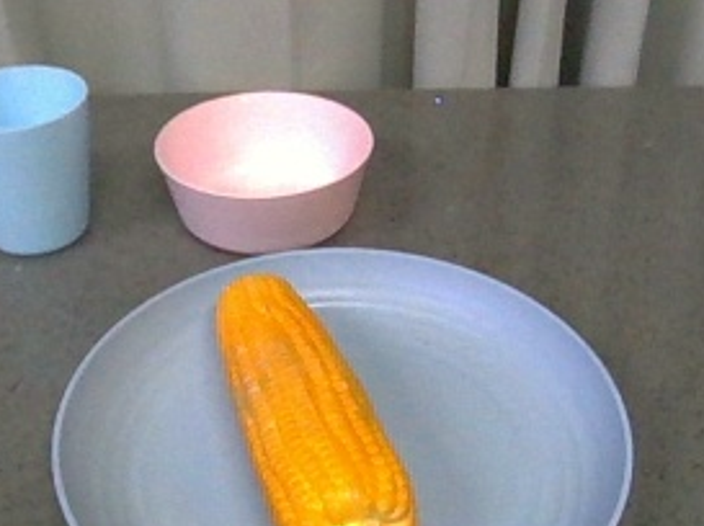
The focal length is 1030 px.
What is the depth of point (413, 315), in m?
0.487
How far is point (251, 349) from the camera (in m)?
0.416
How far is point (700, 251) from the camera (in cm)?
55.2
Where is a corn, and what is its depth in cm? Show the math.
Position in the image: (331, 475)
Edge pixels: (251, 456), (367, 398)
Span in the image = √((367 - 251)² + (456 - 398)²) = 130 px
Real span ≈ 4.8 cm
Depth = focal length × real span / span in the image = 1030 × 4.8 / 130 = 38.0 cm
